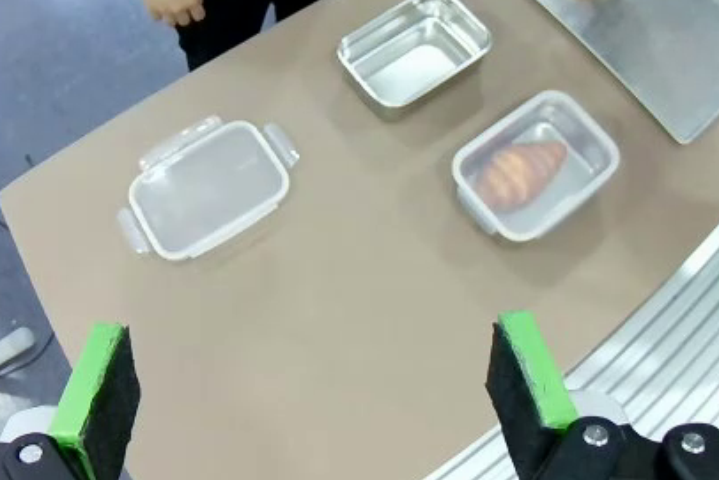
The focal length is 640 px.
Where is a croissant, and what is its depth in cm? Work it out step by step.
Location: (519, 172)
Opposite edges: (503, 151), (543, 191)
Size in pixels = sqrt((543 - 503)^2 + (191 - 151)^2) = 57 px
True size: about 7.2 cm
Distance = focal length * true size / size in pixels = 640 * 7.2 / 57 = 80.8 cm
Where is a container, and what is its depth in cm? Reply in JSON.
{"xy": [551, 116], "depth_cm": 77.8}
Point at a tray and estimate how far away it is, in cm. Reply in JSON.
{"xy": [680, 45], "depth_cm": 85.0}
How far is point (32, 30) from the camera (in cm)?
209.7
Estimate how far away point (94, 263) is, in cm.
75.9
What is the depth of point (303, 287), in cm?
73.2
